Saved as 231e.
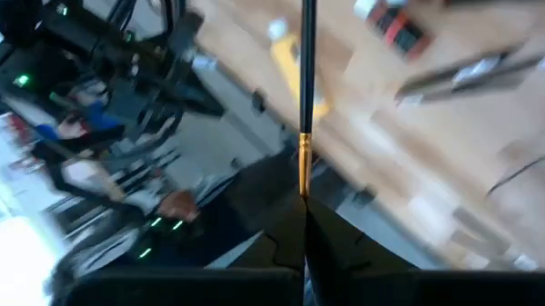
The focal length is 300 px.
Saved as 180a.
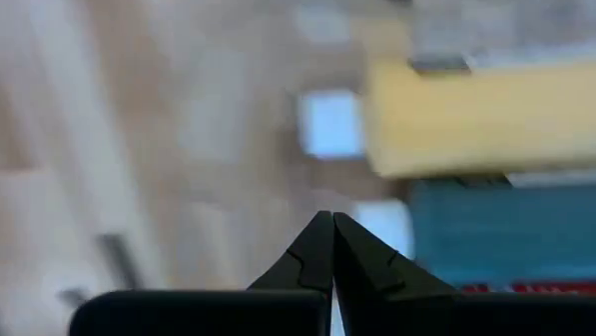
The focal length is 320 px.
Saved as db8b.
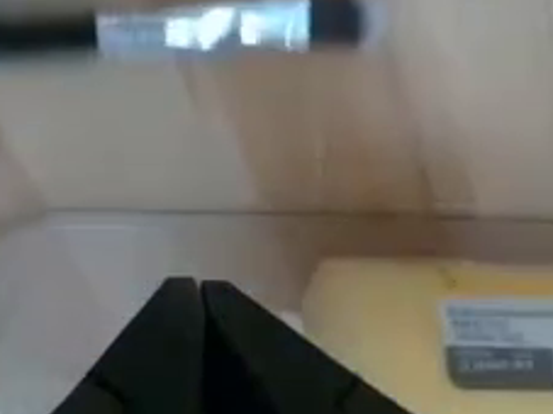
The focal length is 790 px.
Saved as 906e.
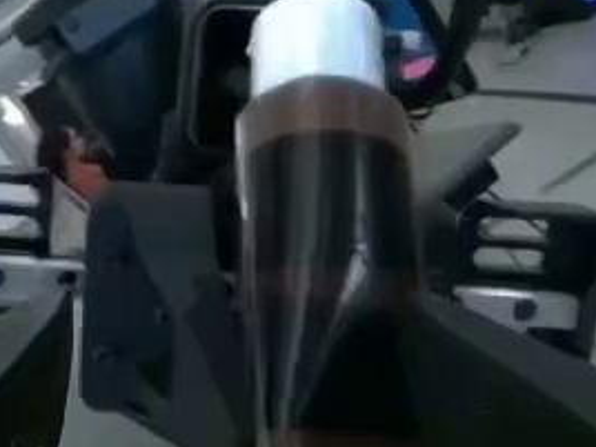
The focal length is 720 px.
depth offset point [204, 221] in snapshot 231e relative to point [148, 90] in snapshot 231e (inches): 22.7
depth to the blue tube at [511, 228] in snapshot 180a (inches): 6.0
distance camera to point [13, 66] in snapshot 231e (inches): 11.1
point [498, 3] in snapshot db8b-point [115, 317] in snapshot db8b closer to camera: point [498, 3] in snapshot db8b
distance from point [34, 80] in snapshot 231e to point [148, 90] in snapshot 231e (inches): 4.0
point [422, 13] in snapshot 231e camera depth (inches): 13.3
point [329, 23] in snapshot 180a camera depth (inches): 6.5
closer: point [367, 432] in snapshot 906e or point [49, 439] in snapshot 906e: point [49, 439] in snapshot 906e
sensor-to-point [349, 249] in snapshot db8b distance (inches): 7.4
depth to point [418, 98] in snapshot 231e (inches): 15.6
